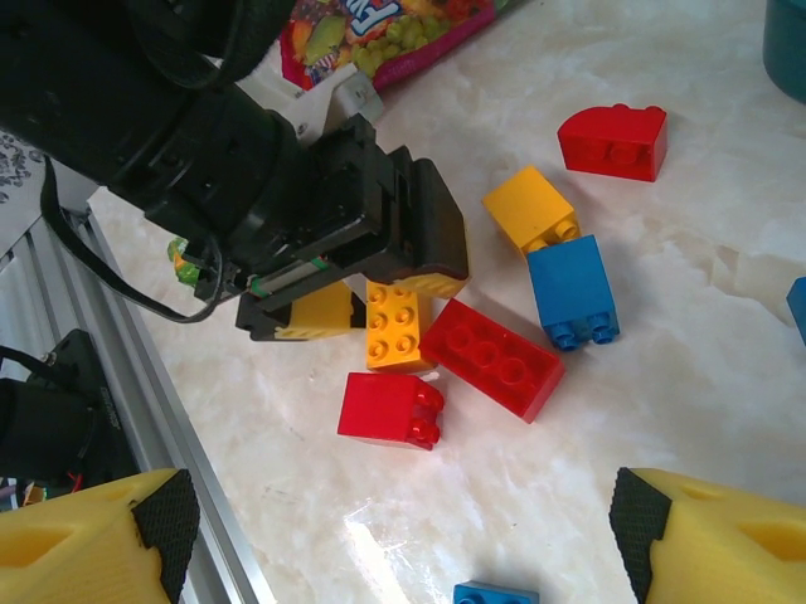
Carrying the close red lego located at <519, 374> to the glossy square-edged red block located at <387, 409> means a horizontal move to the left in the frame.
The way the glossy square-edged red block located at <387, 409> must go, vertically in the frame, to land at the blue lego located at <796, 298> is up.
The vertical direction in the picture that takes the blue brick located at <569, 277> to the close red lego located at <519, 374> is down.
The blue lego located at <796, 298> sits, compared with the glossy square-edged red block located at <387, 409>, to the right in the photo.
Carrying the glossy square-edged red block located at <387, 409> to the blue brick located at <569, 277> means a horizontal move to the right in the frame.
